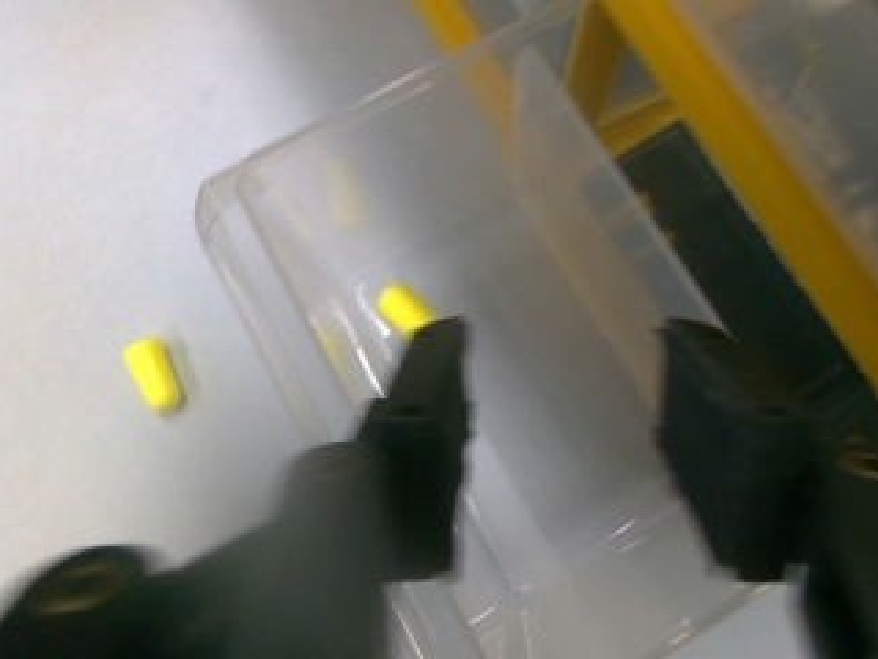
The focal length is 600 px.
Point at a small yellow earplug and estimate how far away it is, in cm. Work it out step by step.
Location: (146, 358)
Endpoints: (138, 341), (171, 408)
Apparent size = sqrt((171 - 138)^2 + (408 - 341)^2) = 75 px
Physical size: about 2.5 cm
Depth = focal length * physical size / apparent size = 600 * 2.5 / 75 = 20.0 cm
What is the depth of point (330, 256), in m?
0.220
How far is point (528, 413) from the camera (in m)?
0.210
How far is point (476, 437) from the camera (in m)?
0.207
